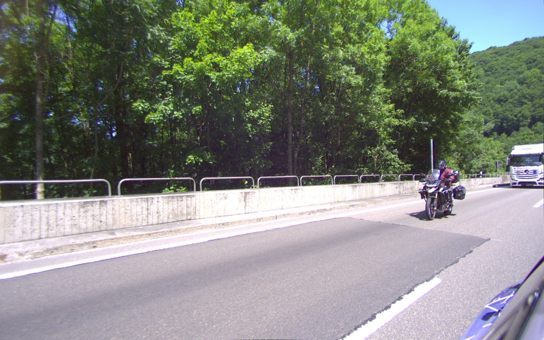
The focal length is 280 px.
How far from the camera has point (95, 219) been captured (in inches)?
237

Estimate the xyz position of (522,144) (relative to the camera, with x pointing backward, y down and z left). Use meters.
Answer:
(-27.86, -2.07, -25.18)

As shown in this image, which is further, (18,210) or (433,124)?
(433,124)

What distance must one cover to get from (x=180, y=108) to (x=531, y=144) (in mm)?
32757

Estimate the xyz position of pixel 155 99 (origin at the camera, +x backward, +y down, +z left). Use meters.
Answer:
(-11.05, -2.57, 4.42)

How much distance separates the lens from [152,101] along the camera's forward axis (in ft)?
35.5

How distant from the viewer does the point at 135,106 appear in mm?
9710

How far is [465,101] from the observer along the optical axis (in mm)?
24397

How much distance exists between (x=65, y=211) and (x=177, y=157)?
7.81 m

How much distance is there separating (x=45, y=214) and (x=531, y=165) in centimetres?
3433

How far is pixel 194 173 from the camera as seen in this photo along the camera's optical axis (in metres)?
12.2

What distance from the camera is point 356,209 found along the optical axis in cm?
1053

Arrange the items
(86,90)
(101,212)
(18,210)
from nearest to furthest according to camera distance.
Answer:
(18,210)
(101,212)
(86,90)

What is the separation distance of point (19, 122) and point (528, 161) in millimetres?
36385

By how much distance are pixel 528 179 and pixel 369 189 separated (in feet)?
72.4

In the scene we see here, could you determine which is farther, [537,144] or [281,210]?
[537,144]

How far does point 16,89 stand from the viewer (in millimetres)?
13878

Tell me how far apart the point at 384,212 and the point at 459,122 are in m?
30.1

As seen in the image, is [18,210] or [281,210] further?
[281,210]

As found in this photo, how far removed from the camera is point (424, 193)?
358 inches

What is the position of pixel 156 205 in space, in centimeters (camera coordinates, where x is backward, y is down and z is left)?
(-691, 91, 274)

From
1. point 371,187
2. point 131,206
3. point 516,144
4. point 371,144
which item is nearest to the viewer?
point 131,206

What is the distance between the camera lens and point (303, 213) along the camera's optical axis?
30.6 ft
